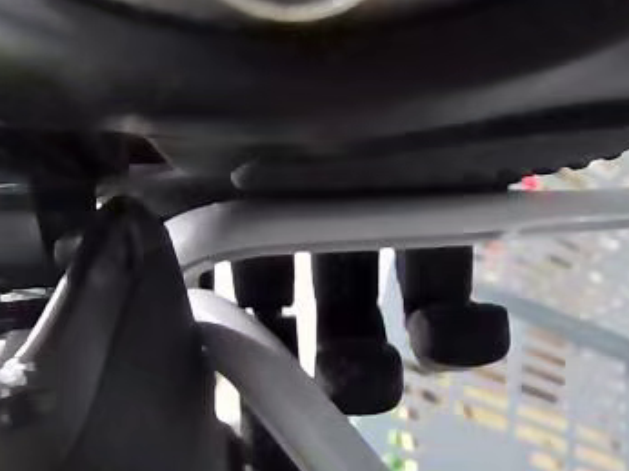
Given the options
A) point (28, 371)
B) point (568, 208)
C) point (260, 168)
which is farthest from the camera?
point (568, 208)

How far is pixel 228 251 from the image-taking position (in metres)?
0.090

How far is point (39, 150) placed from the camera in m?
0.061

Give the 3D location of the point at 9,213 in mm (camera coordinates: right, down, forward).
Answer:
(-33, -2, 56)

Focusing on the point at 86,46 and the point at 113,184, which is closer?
the point at 86,46

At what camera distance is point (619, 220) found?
146 mm

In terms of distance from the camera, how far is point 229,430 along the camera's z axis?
0.101 meters

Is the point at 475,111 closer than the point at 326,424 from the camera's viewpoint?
Yes

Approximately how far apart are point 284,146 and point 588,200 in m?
0.089

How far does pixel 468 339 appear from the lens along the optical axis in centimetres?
13.6

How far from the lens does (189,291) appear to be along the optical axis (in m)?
0.090

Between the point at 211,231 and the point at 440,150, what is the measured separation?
37 millimetres

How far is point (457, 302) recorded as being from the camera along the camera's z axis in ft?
0.453

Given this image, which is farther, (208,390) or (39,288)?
(208,390)

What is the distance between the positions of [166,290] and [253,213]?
25mm

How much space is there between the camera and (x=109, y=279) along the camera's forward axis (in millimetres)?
58

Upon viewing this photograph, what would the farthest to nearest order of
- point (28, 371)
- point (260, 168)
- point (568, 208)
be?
point (568, 208) > point (260, 168) > point (28, 371)

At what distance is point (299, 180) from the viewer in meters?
0.078

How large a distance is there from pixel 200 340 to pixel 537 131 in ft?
0.171

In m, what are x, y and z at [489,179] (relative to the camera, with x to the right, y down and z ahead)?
(0.025, -0.008, 0.085)

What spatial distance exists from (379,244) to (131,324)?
0.050m

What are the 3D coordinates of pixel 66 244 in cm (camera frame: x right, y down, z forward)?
(-2.8, 0.1, 5.9)

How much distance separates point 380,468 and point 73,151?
0.068 m
